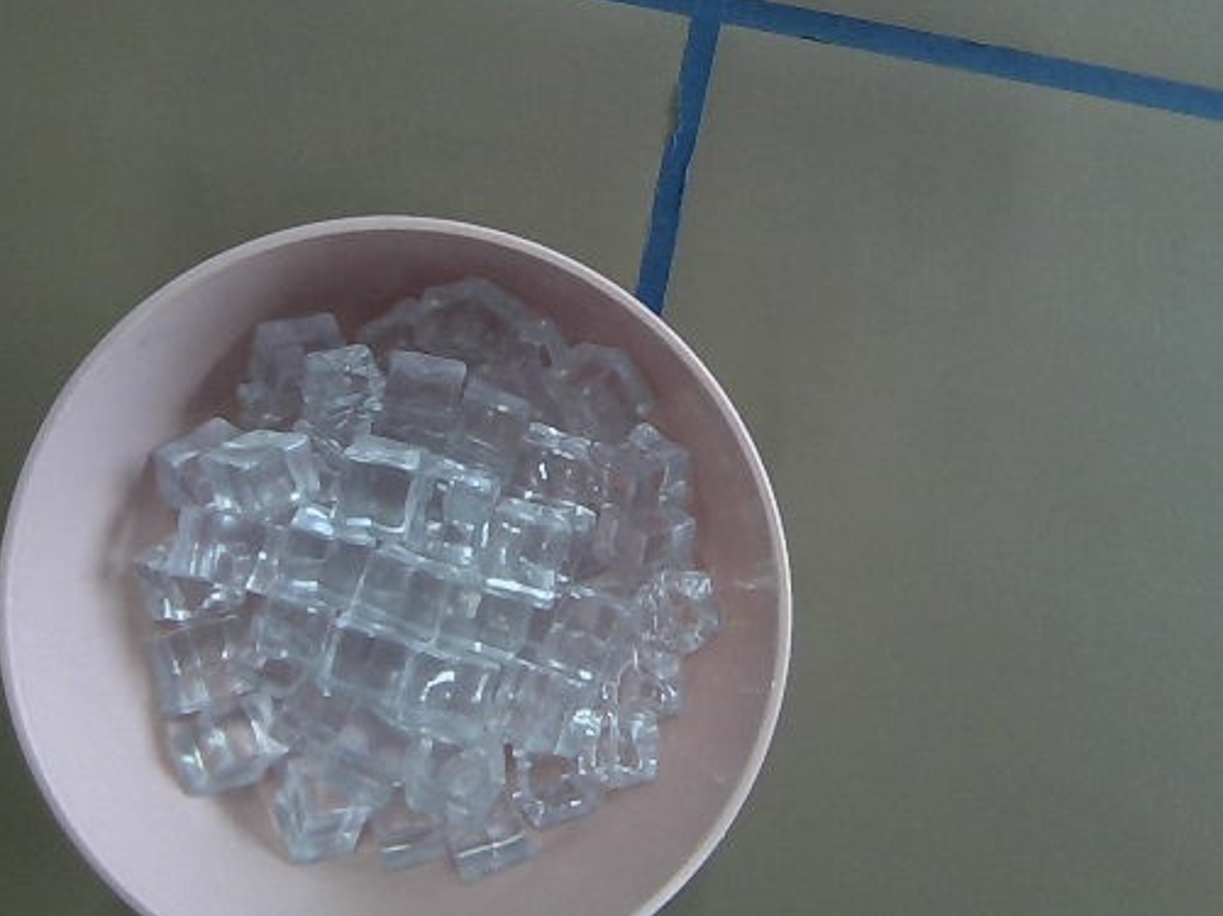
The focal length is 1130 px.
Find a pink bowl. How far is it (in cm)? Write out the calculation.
Position in the image: (198, 865)
Edge pixels: (1, 583), (787, 583)
Size in pixels = 787 - 1 = 786 px
Physical size ≈ 20.0 cm
Distance = focal length × physical size / size in pixels = 1130 × 20.0 / 786 = 28.8 cm
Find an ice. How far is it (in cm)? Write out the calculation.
Position in the image: (220, 748)
Edge pixels: (174, 763), (267, 733)
Size in pixels = √((267 - 174)² + (763 - 733)²) = 98 px
Physical size ≈ 2.7 cm
Distance = focal length × physical size / size in pixels = 1130 × 2.7 / 98 = 31.1 cm
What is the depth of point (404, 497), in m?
0.320
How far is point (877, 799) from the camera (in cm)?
38.3
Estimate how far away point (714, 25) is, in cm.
38.1
